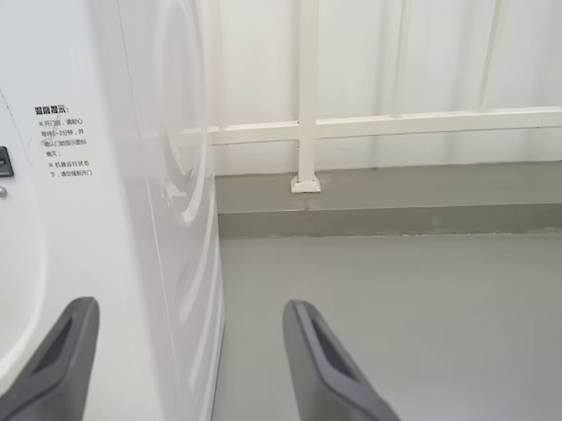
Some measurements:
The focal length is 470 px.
> How far away does the spot at (82, 211) sit from the point where this was shot? Measure in mm. Digits only.
287
> How far is the spot at (414, 91) beyond the spot at (151, 150) as seen from the camera? Measure in mm. Digits only.
771
> In this image, which is closer: the spot at (256, 333) or the spot at (174, 303)?
spot at (174, 303)
